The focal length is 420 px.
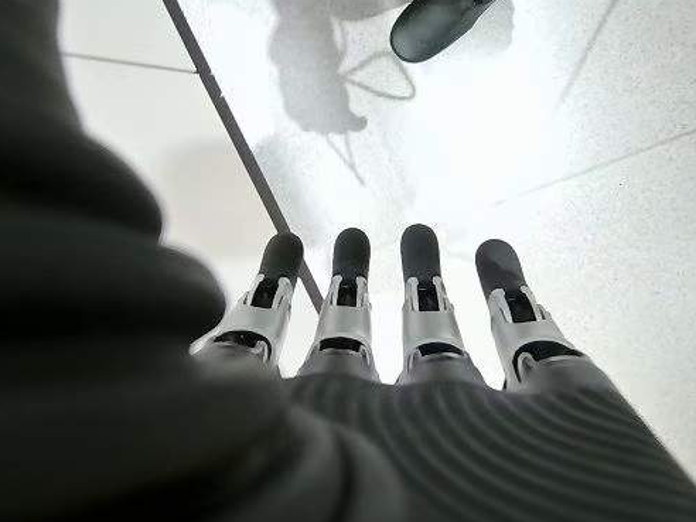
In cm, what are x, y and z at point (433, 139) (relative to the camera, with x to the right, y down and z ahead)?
(10.4, -14.9, 51.0)

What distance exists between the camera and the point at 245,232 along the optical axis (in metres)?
0.433

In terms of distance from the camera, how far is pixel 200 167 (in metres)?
0.394

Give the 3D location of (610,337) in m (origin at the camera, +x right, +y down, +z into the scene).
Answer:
(0.341, 0.099, 0.552)

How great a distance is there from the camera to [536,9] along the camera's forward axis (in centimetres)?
45.0

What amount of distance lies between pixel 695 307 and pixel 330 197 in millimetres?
473

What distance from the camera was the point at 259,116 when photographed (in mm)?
531

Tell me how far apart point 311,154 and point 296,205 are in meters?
0.070

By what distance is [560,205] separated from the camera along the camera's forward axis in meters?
0.510

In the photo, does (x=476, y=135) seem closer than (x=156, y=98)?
No

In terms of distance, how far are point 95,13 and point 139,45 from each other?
0.041 meters

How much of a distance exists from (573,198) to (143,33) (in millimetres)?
494

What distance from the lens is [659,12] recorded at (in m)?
0.429

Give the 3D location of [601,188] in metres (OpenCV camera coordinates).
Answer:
(0.299, -0.085, 0.496)

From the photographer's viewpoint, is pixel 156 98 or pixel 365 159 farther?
pixel 365 159

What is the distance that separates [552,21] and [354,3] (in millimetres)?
220

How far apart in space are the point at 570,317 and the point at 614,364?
89mm

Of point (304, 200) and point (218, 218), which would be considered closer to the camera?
point (218, 218)

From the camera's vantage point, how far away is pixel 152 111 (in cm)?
36.0

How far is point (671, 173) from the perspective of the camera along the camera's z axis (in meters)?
0.477

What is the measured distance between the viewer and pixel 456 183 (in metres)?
0.522
